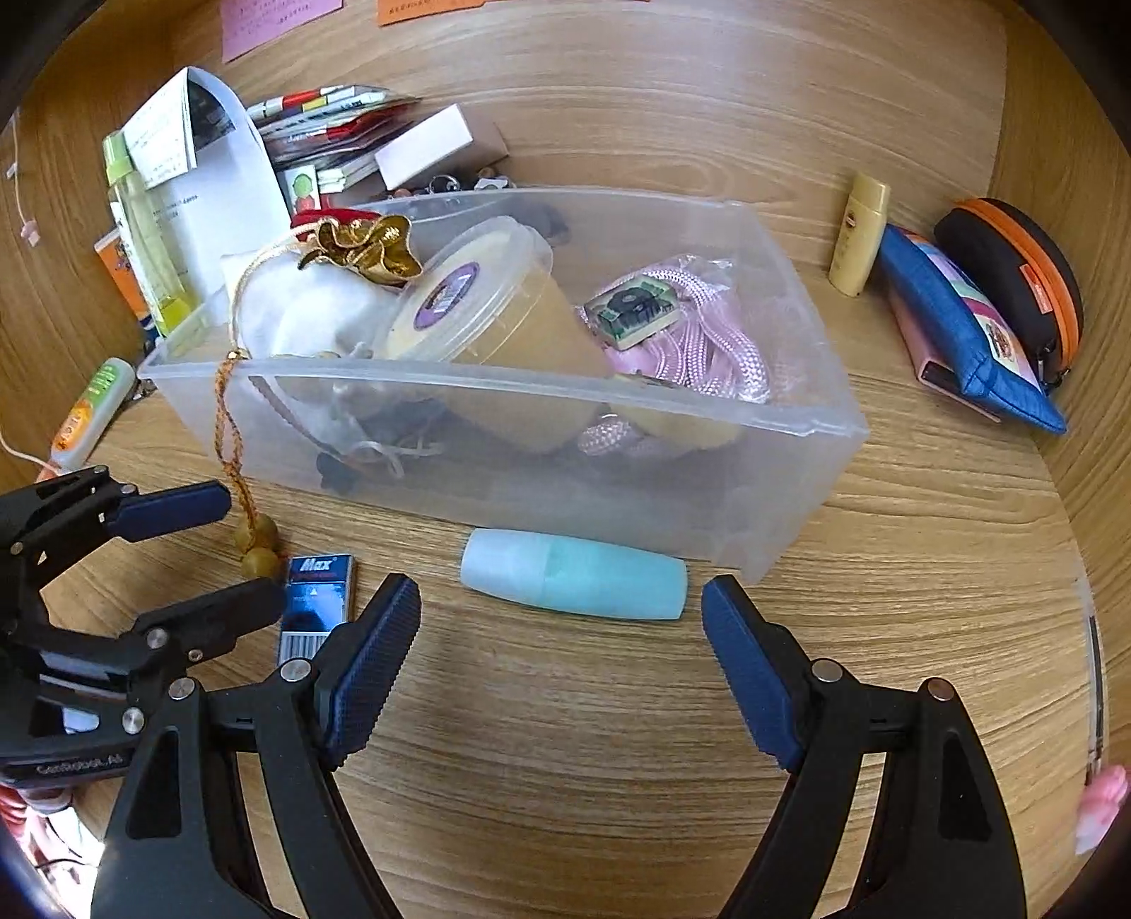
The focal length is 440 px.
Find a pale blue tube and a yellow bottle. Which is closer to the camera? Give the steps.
Pale blue tube: at (536, 569), depth ≈ 13.1 cm
Yellow bottle: at (866, 215), depth ≈ 21.7 cm
Depths: 13.1 < 21.7
Closer: pale blue tube
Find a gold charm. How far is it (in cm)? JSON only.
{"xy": [371, 247], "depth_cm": 13.1}
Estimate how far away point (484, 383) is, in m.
0.093
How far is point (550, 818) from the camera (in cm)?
9.4
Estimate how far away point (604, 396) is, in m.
0.089
